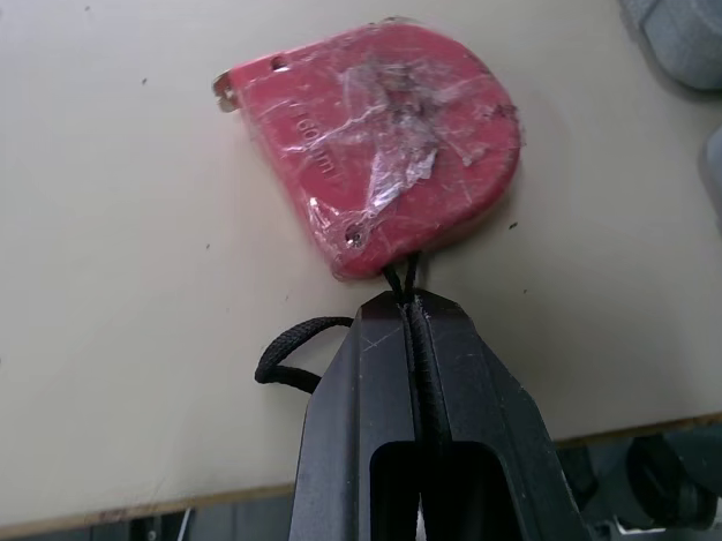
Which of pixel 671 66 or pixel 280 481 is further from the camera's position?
pixel 671 66

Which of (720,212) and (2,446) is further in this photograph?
(720,212)

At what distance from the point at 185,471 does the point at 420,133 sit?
0.282ft

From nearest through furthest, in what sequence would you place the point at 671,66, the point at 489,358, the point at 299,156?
1. the point at 489,358
2. the point at 299,156
3. the point at 671,66

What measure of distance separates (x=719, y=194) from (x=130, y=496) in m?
0.152

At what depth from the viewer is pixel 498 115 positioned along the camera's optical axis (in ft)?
0.330

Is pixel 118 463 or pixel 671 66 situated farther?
pixel 671 66

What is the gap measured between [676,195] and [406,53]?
0.252 feet

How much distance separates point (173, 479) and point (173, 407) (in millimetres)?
14

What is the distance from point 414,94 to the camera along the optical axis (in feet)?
0.344

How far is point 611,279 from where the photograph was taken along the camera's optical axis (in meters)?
0.106

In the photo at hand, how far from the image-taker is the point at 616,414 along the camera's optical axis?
0.096 metres

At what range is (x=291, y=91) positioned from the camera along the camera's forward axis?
10.3 cm

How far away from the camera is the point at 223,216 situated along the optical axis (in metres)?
0.107

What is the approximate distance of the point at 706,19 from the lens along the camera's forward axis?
11.2 cm

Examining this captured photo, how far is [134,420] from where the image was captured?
91 millimetres

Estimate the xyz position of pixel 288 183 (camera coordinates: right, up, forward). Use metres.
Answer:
(-0.016, 0.019, 0.098)

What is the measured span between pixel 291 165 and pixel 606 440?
0.090 m

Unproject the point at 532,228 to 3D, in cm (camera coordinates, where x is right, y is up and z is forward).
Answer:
(4.2, 1.0, 11.0)

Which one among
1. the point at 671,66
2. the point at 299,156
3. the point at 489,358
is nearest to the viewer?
the point at 489,358

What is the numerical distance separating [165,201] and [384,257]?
0.181 feet

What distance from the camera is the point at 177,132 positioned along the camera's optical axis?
4.45 inches

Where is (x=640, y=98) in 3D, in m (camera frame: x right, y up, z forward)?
(0.077, 0.047, 0.122)
